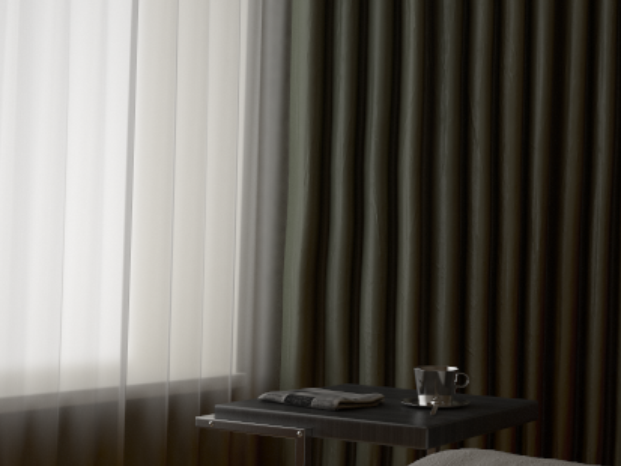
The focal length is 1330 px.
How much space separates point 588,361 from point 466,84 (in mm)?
886

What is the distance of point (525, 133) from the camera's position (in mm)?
3844

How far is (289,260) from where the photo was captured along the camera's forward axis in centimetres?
379

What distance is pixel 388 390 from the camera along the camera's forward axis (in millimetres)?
3123

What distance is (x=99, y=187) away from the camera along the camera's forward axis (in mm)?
3339

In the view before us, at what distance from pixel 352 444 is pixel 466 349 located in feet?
1.38

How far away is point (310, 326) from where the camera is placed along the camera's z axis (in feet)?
12.4

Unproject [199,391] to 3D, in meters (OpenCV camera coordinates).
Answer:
(-0.29, 0.42, 3.59)

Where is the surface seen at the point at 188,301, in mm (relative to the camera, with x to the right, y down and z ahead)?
(-315, 179, 3589)

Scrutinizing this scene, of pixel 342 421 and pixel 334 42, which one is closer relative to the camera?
pixel 342 421

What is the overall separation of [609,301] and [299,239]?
945 mm

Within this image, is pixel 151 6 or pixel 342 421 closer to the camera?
pixel 342 421

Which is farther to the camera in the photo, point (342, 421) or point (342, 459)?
point (342, 459)

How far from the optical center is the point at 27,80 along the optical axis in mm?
3198

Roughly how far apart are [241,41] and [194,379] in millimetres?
931

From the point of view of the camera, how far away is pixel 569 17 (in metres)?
3.80

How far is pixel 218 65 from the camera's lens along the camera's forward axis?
366 cm

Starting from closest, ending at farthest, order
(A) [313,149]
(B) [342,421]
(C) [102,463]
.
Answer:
(B) [342,421] < (C) [102,463] < (A) [313,149]

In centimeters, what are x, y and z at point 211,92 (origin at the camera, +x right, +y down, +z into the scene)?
(-26, -38, 364)

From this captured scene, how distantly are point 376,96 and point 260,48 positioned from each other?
347 mm

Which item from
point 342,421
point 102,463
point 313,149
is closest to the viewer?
point 342,421

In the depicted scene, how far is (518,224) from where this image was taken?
3.76 metres

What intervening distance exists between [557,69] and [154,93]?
118 centimetres
